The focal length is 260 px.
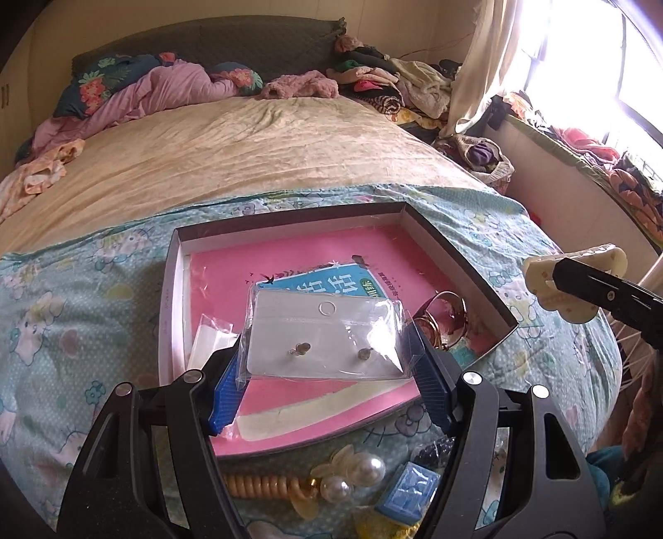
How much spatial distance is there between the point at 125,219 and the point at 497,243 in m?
0.603

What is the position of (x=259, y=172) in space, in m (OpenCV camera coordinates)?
(-0.127, -0.164, 0.424)

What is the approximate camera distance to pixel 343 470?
4.50 inches

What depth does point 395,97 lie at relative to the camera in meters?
1.297

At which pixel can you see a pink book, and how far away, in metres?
[289,257], 0.278 metres

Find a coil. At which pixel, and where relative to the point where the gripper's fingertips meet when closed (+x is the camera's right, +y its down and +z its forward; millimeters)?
(331, 481), offset (1, 93, -20)

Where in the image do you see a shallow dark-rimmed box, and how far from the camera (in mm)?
(289, 219), 290 mm

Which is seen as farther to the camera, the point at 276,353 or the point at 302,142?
the point at 302,142

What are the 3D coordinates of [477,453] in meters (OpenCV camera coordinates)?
(0.036, 0.046, 0.042)

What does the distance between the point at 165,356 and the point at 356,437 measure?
146 mm

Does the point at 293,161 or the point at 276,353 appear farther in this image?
the point at 293,161

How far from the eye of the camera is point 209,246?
0.866 feet

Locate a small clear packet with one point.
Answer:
(211, 338)

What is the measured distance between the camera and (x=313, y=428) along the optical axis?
0.497ft

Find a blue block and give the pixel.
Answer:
(410, 491)

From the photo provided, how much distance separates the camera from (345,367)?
93 millimetres

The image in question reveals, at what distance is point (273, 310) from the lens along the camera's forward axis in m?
0.102

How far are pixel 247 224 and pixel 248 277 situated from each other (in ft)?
0.206

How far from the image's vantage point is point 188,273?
9.42 inches

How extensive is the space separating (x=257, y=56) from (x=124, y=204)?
162.1cm

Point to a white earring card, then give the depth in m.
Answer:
[327,331], 0.100 m

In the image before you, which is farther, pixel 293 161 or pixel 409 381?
pixel 293 161

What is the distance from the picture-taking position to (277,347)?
0.300 ft
